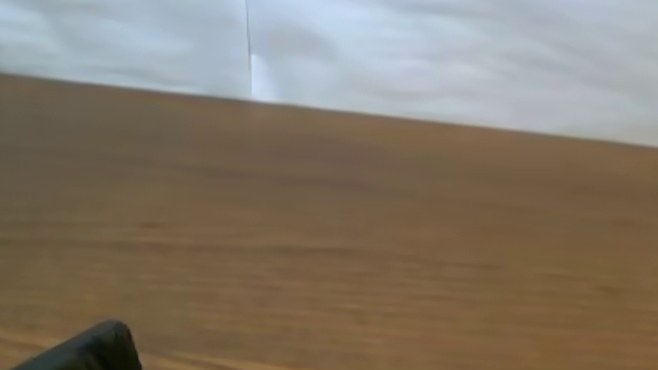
Of pixel (323, 347) and pixel (347, 153), the camera is farther from pixel (347, 153).
The z-distance from the camera to the white wall at (533, 4) is 548 millimetres.
distance from the white wall at (533, 4) to pixel (357, 293) is roughly 373 millimetres
Seen from the camera, pixel (366, 329) lies at a depth of 349 millimetres.
